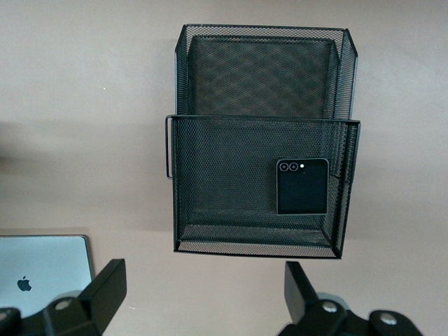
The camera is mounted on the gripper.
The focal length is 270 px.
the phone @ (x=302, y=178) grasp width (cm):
7.0
